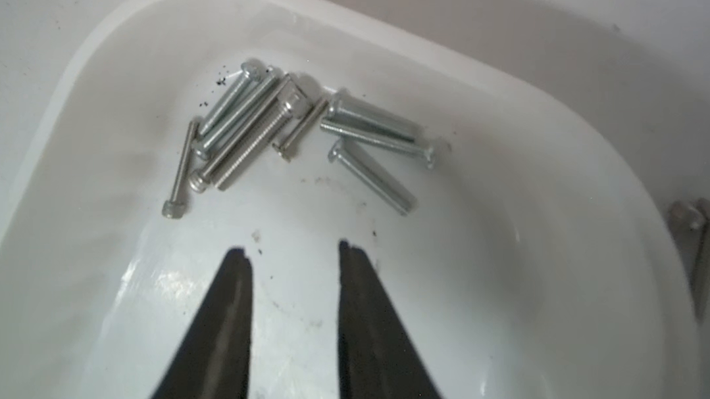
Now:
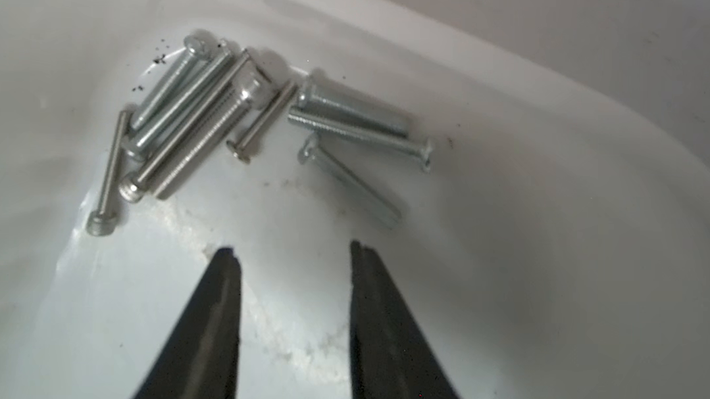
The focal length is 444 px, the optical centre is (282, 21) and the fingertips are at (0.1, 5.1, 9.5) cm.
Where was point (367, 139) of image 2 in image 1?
[382, 143]
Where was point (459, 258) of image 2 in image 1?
[455, 244]
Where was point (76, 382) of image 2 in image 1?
[146, 340]
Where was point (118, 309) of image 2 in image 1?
[182, 280]
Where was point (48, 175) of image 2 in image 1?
[135, 169]
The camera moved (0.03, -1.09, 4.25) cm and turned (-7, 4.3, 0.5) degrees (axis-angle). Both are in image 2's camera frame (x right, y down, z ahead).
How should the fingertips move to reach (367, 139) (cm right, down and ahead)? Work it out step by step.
Match in image 1: (382, 143)
Lens distortion: small
Corrected for the turn = (382, 143) rotated by (7, -4.3, -0.5) degrees = (346, 84)
Parallax in y = 84 − 139 = -55 px
Pixels from centre = 84 − 21 = 63 px
Depth = (focal length × move down − pixels from centre × move ahead) / parallax = (444 × (-1.09) − 63 × 4.25) / (-55) = (-483.96 − 267.75) / (-55) = -751.71 / (-55) = 13.7 cm
Right of the camera ≈ 2.6 cm
Down from the camera ≈ 3.4 cm
From the fingertips = (right, down, depth) − fingertips = (2.6, 3.4, 13.7) − (0.1, 5.1, 9.5) = (2.5, -1.7, 4.2) cm
Would the fingertips close on that exact spot? no
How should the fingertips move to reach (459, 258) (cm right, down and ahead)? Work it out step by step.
Match in image 1: (455, 244)
Lens distortion: small
Corrected for the turn = (455, 244) rotated by (7, -4.3, -0.5) degrees = (412, 174)
Parallax in y = 174 − 258 = -84 px
Pixels from centre = 174 − 21 = 153 px
Depth = (focal length × move down − pixels from centre × move ahead) / parallax = (444 × (-1.09) − 153 × 4.25) / (-84) = (-483.96 − 650.25) / (-84) = -1134.21 / (-84) = 13.5 cm
Right of the camera ≈ 5.4 cm
Down from the camera ≈ 6.7 cm
From the fingertips = (right, down, depth) − fingertips = (5.4, 6.7, 13.5) − (0.1, 5.1, 9.5) = (5.3, 1.6, 4.0) cm
Would the fingertips close on that exact spot? no
